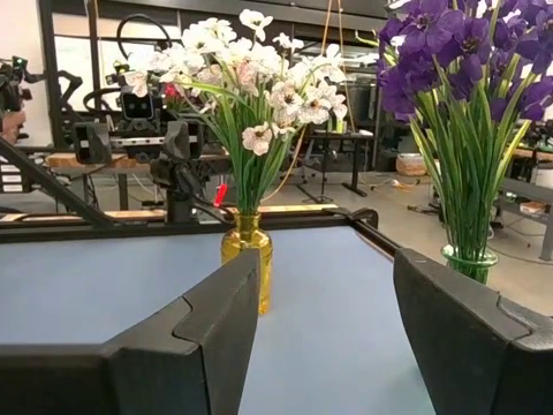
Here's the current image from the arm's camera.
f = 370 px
sensor-to-pixel (366, 326) distance - 44.7 centimeters.
Distance (pixel (528, 59), pixel (99, 285)) - 53.8 centimeters.
pixel (51, 304) vs pixel (528, 59) nearer camera - Pixel (528, 59).
pixel (513, 279) camera distance - 238.2 centimeters.
